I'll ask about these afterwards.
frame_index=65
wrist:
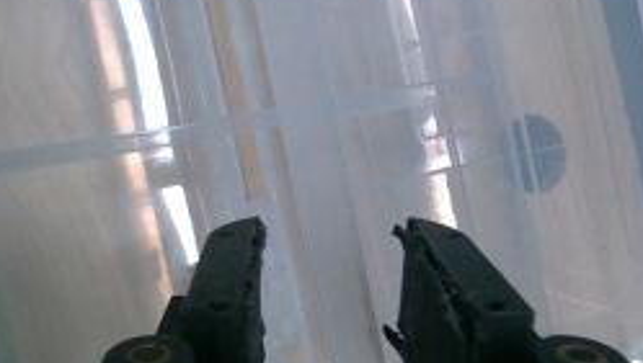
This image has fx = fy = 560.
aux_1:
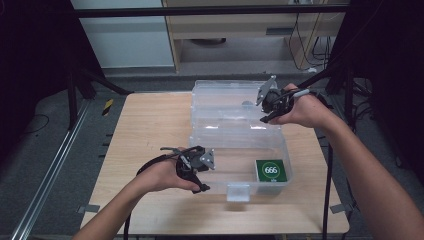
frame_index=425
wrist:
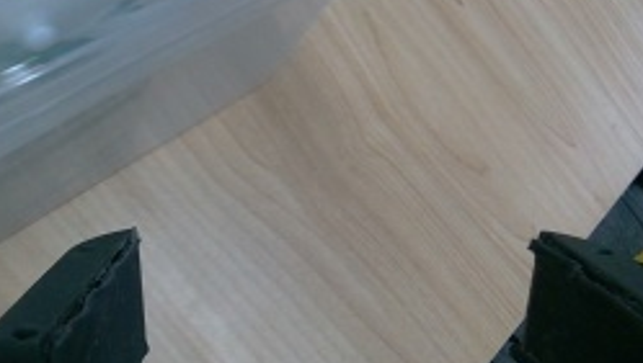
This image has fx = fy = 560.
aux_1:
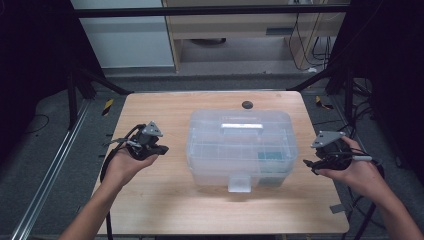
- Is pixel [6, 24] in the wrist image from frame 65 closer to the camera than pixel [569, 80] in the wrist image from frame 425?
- Yes.
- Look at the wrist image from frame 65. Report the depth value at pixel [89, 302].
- 0.243 metres.
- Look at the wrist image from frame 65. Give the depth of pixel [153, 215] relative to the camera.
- 0.257 metres.
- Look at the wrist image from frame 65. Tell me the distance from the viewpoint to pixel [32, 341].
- 0.232 metres.
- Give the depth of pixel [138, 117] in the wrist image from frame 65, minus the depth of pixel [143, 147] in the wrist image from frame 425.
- 0.056 metres.
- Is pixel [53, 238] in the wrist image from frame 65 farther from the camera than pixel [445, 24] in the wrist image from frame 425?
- No.
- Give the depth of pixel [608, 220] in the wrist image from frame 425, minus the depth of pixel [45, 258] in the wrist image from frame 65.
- 0.998 metres.
